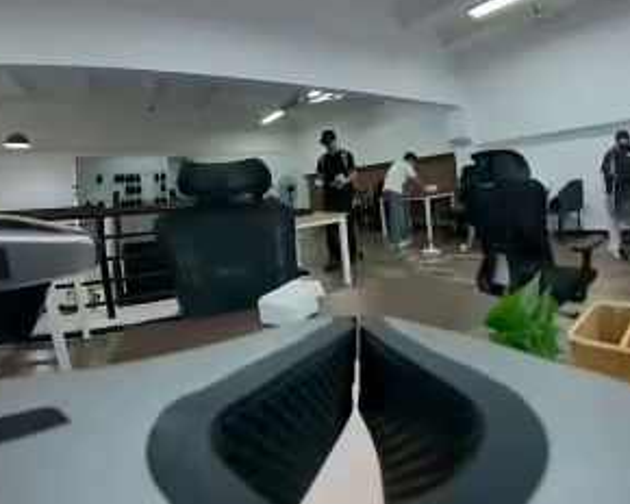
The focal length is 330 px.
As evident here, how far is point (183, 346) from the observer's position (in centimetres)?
67.3

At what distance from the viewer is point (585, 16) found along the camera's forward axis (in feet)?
8.054

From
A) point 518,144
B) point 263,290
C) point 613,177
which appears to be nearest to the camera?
point 263,290

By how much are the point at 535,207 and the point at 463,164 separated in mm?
3900

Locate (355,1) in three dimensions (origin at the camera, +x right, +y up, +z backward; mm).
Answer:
(435, 3028, -3200)

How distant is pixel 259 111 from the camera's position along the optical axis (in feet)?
15.630

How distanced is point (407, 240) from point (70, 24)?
4792 millimetres

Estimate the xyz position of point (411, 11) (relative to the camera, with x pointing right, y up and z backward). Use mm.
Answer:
(1225, 3065, -3352)

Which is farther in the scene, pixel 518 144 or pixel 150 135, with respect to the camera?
pixel 150 135

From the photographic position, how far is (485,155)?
4.381 feet

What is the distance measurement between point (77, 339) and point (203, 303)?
6.460ft

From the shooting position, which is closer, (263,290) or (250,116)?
(263,290)

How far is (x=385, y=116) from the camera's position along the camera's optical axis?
18.204 ft

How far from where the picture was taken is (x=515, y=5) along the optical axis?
109.96 inches

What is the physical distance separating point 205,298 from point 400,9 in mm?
4309

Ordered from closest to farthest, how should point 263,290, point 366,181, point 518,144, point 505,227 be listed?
point 263,290, point 505,227, point 518,144, point 366,181

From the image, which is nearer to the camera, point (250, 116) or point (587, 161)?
point (587, 161)

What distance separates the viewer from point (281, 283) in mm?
1266

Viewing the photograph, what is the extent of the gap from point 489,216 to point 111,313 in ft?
9.342

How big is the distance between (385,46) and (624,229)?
3.596 meters

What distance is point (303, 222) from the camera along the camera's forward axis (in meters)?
3.045

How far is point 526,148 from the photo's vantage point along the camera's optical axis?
382.5 centimetres

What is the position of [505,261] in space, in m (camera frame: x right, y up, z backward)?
(0.899, -0.084, -1.446)
